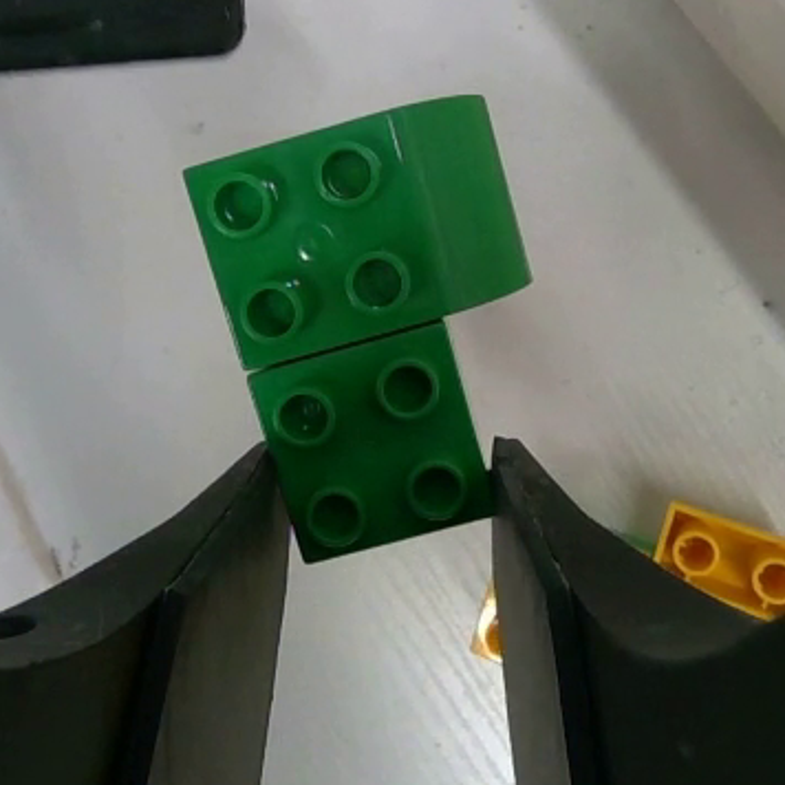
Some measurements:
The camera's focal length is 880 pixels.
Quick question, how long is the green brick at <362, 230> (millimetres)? 46 millimetres
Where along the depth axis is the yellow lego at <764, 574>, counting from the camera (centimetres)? 17.6 centimetres
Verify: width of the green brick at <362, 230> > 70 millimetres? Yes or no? No
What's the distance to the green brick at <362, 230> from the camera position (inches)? 5.0 inches
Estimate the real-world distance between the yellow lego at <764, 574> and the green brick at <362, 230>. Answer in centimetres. 11.2 centimetres
